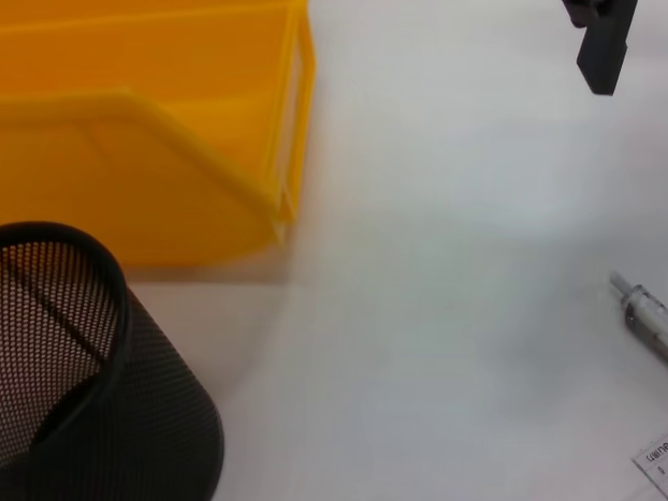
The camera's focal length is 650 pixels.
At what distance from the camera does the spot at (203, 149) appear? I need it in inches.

around 9.1 inches

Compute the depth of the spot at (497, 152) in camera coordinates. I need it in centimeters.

around 32.9 centimeters

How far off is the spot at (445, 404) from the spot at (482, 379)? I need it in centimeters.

around 1.9 centimeters

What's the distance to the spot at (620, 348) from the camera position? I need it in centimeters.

around 26.2 centimeters

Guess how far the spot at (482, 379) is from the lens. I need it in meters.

around 0.262 meters

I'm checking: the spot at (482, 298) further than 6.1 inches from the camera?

yep

